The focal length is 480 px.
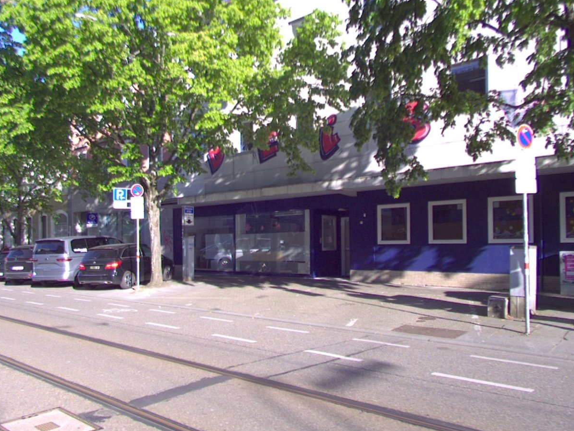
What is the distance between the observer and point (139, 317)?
10.7 m

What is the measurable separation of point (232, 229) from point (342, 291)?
1097cm

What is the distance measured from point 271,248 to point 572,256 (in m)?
10.5

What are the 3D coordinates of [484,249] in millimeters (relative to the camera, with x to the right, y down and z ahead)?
(5730, 971, 13994)

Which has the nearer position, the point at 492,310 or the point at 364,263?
the point at 492,310

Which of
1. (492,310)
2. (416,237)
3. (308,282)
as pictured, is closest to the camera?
(492,310)

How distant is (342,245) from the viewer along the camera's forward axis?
62.7 ft

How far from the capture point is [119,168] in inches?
763

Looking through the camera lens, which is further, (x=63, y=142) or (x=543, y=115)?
(x=63, y=142)

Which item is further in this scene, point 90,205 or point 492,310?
point 90,205

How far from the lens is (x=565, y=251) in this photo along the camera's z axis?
41.2ft

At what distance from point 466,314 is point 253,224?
14450 millimetres

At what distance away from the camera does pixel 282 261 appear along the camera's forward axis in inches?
743

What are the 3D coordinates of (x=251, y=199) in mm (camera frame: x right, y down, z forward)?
(-1342, -572, 17820)

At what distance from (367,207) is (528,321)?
7922mm

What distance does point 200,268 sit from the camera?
78.3 feet

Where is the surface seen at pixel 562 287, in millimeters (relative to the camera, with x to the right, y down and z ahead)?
(7258, 1831, 12720)

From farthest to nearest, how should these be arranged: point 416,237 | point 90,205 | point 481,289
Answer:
point 90,205, point 416,237, point 481,289

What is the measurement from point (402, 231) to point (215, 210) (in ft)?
27.3

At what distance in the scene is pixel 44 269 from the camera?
687 inches

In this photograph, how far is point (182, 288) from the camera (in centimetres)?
1681

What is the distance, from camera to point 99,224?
28.0 m

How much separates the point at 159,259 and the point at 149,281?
2.69 ft
